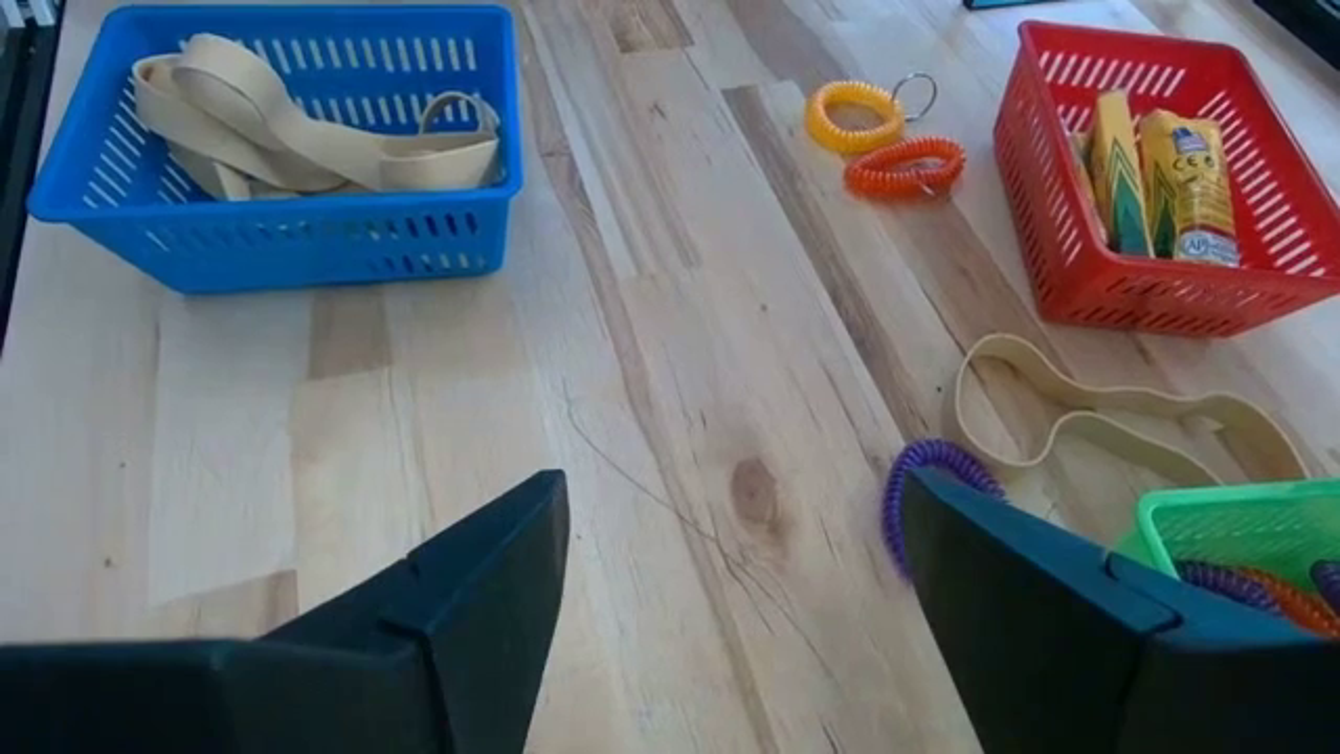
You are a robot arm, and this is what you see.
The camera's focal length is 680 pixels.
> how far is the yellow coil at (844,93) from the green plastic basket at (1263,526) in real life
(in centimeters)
27.0 centimetres
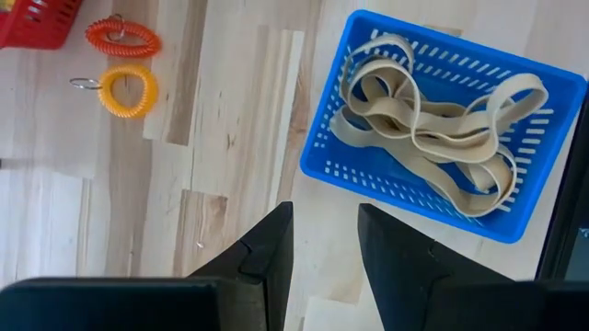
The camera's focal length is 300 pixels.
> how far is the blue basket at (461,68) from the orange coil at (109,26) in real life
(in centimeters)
29.0 centimetres
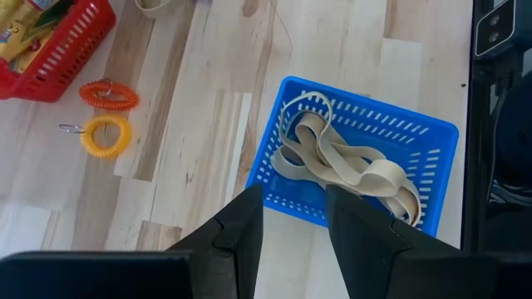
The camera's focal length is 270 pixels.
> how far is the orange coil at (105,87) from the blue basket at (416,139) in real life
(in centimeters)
33.0 centimetres
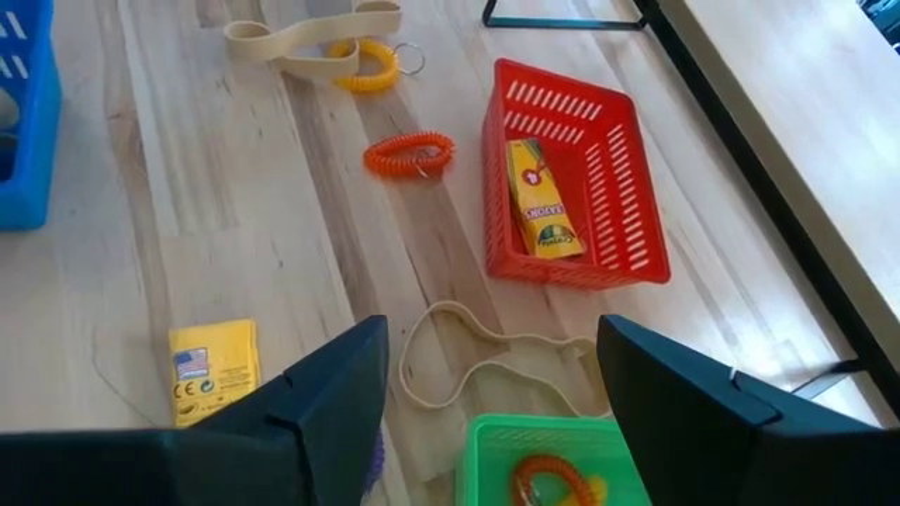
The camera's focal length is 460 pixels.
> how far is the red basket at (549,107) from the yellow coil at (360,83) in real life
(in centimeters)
14.0 centimetres
